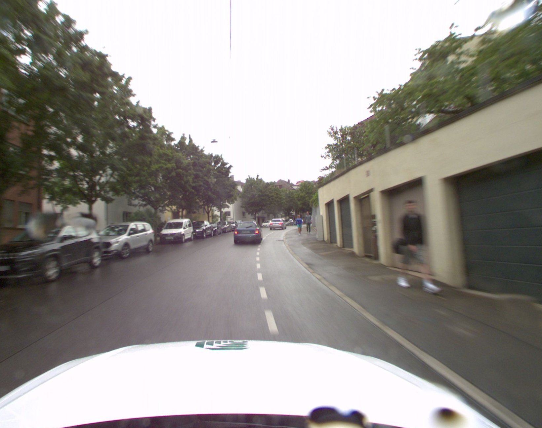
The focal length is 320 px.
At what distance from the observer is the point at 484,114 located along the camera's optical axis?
20.1 feet

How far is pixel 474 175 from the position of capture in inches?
272

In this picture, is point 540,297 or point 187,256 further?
point 187,256

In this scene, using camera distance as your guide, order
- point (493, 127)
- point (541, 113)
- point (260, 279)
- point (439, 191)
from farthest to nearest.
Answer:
point (260, 279)
point (439, 191)
point (493, 127)
point (541, 113)

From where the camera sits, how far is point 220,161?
4206 cm

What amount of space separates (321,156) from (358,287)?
36647 millimetres

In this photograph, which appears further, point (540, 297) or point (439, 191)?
point (439, 191)

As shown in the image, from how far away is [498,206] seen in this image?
20.8 feet

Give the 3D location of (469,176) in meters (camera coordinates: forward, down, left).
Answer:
(6.99, -0.70, -3.73)

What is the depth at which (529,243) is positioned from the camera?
576 centimetres

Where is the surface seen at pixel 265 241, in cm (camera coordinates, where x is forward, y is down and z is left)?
(2126, 181, 61)

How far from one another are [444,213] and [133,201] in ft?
87.0

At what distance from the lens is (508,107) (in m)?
5.67

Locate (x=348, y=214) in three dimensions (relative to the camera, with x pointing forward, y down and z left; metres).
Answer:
(15.18, 0.06, -3.26)

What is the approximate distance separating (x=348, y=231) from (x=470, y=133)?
29.7 feet

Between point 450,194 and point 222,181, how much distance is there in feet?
113

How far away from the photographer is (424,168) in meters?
8.03

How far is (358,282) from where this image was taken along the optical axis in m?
7.76

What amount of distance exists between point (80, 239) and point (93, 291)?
3.91m

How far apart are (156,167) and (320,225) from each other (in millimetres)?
12454

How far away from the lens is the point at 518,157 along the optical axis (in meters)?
5.88

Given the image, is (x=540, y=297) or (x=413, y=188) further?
(x=413, y=188)

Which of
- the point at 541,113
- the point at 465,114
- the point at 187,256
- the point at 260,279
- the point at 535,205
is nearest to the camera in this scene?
the point at 541,113
